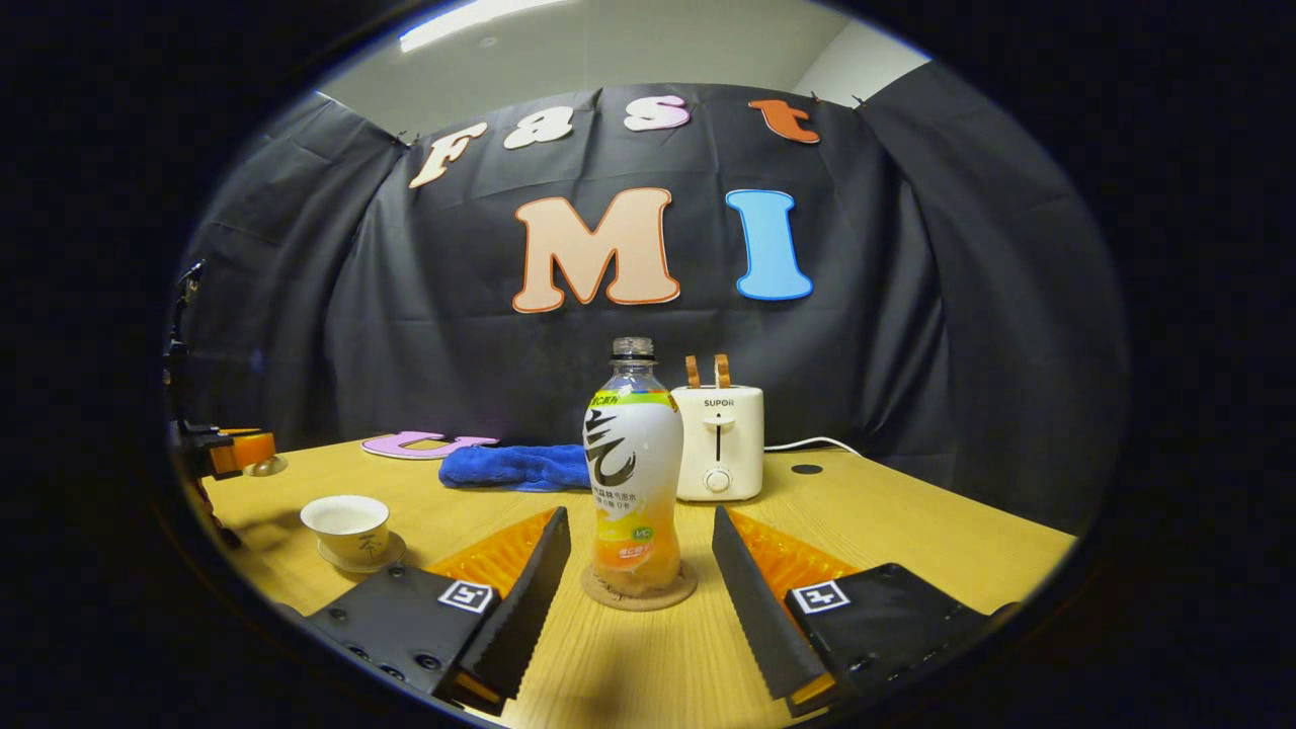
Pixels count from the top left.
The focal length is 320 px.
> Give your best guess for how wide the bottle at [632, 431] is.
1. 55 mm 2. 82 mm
1
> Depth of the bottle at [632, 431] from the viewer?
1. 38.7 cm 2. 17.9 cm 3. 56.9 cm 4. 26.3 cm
2
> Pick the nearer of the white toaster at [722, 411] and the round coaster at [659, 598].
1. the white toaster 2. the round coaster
2
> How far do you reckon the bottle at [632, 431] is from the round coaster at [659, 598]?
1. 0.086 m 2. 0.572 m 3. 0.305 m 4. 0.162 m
4
